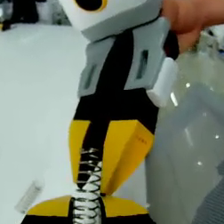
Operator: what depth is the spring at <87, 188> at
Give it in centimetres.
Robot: 11.0 centimeters
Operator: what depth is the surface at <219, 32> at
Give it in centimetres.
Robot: 466.4 centimeters
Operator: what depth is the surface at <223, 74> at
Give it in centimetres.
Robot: 364.6 centimeters
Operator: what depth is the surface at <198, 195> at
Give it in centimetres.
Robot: 23.1 centimeters
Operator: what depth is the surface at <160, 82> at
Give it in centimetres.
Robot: 11.8 centimeters
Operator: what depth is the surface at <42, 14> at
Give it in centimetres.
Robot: 197.4 centimeters
